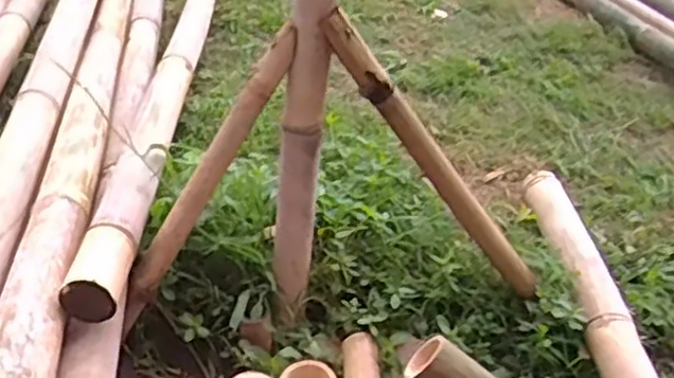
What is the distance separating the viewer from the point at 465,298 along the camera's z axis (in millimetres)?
1131

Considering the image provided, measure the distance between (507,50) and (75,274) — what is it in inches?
58.56

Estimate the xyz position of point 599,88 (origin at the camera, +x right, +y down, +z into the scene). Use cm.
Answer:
(68.5, -26.3, 188.0)

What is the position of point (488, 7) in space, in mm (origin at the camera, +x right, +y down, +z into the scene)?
(483, -579, 2320)

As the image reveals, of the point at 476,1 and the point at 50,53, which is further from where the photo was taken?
the point at 476,1

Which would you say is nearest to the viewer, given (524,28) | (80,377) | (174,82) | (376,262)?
(80,377)

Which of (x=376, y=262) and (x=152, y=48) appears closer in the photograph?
(x=376, y=262)

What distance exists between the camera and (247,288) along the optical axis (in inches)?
43.69

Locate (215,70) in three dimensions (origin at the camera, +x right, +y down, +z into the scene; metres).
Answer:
(-0.281, -0.275, 1.697)

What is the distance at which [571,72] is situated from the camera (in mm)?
1922

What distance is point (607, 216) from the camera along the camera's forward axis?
1.382 m

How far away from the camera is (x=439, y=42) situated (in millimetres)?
2043

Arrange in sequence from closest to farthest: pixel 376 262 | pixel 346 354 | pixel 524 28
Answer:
pixel 346 354 → pixel 376 262 → pixel 524 28

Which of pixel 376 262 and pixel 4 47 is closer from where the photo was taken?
pixel 376 262

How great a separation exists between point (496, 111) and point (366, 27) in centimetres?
50.6

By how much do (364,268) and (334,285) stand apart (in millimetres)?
60

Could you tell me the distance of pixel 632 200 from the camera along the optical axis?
1.432 m

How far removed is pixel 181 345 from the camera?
111.1 cm

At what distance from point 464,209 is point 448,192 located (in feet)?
0.145

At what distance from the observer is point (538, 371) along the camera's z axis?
3.656ft

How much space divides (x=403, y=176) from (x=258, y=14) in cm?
84.6

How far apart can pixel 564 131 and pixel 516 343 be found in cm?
69.4

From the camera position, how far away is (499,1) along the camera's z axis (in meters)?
2.361
